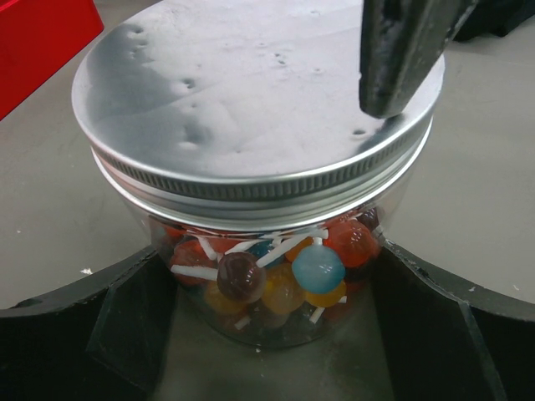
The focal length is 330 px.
The left/right displacement of the lid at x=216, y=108 relative to the tool tip is 0.4 in to the left.
The z-distance from the camera to the lid is 2.4 in.
